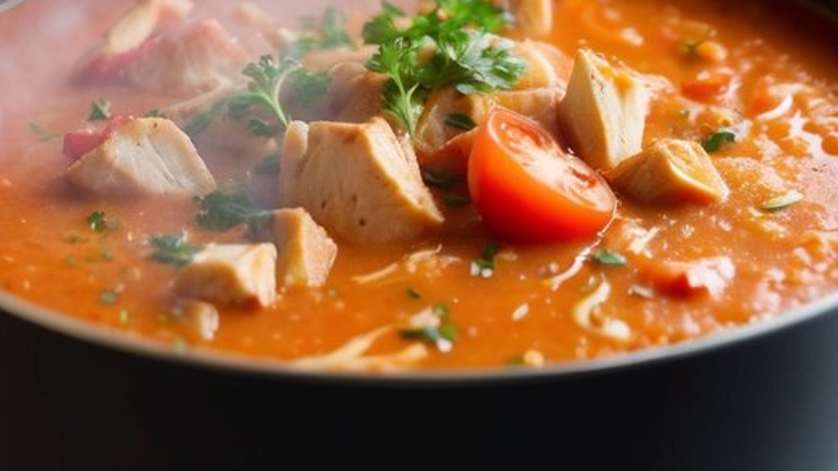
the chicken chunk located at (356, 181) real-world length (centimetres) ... 4
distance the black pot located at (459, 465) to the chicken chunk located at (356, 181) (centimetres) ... 10
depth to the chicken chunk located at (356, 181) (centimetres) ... 69
